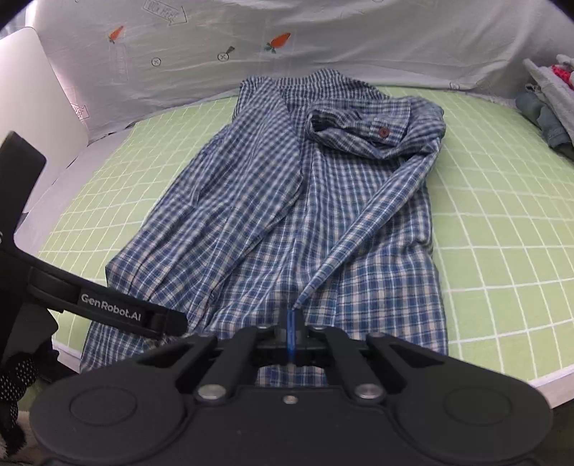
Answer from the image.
* **point (314, 183) to point (117, 342) depth separation (centimetres):** 7.3
* **distance from the green gridded mat located at (502, 233) to the blue-and-white checked cotton shirt located at (287, 215) (centimetres):** 24.7
* **foreground pick, point (253, 279) vs the blue-and-white checked cotton shirt located at (287, 215):** point (253, 279)
* **the green gridded mat located at (502, 233) z distance from camera (centimetres):** 23.3
* **depth to point (480, 121) (centimetres):** 40.2
* **point (193, 359) distance from viewpoint (centimetres):** 7.1
